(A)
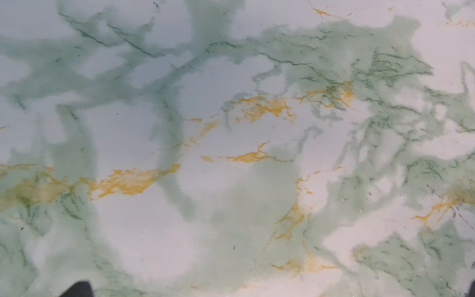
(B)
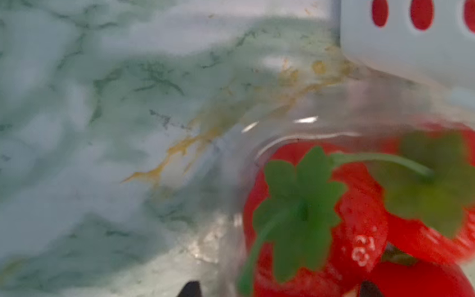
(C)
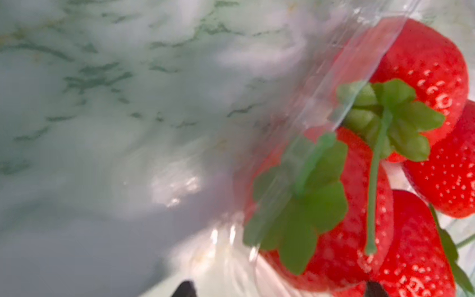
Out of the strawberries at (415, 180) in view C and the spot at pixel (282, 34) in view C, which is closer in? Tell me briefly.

Looks like the spot at pixel (282, 34) in view C.

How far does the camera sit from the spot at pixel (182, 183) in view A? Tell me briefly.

That's 18.3 cm.

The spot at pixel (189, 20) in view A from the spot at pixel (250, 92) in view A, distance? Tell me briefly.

Roughly 4.4 cm in a straight line.

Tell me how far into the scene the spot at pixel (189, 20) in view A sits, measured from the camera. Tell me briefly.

It's 17.8 cm away.

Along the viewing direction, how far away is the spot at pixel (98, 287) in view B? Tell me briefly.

That's 11.5 cm.

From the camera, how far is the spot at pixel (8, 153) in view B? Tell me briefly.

Roughly 9.7 cm from the viewpoint.

